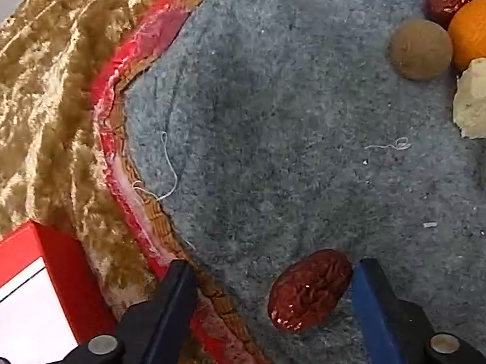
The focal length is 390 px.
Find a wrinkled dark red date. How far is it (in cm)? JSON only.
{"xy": [308, 290], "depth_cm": 11.3}
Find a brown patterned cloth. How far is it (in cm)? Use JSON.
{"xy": [3, 149], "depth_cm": 16.6}
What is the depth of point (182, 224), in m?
0.13
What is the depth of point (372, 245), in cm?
12.6
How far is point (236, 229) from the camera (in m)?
0.13
